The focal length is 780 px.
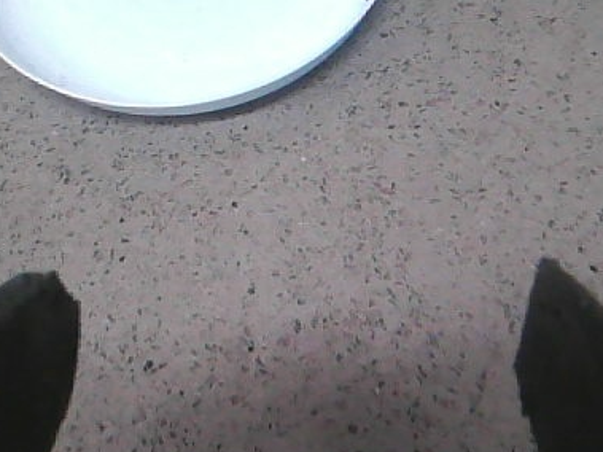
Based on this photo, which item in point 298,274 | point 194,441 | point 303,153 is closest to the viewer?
point 194,441

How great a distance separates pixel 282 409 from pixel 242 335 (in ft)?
0.090

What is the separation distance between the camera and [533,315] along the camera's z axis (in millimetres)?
110

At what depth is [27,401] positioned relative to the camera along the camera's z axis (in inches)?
3.89

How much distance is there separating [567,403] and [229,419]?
6.45 inches

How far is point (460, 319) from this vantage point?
0.844ft

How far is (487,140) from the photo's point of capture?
0.285 meters

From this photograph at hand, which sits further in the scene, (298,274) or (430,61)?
(430,61)

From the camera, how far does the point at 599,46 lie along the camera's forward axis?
0.298 m

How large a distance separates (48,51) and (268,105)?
0.093 metres

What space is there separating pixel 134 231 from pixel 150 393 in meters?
0.058

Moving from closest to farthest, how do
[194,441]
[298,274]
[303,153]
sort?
[194,441] < [298,274] < [303,153]

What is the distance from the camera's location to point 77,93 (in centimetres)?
29.2

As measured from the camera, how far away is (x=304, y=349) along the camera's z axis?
0.257 m

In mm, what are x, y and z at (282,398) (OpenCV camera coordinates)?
(-6, 54, 251)

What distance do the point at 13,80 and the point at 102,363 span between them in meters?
0.129

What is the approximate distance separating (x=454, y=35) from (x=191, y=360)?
0.161 metres

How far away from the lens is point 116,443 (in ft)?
0.818

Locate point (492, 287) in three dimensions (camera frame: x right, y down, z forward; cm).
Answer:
(6.3, 2.0, 26.1)

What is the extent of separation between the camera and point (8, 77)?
1.040 ft

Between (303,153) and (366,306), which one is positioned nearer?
(366,306)

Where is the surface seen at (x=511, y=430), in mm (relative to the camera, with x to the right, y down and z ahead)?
(63, 61, 241)

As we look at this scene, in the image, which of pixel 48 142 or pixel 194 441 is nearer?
pixel 194 441
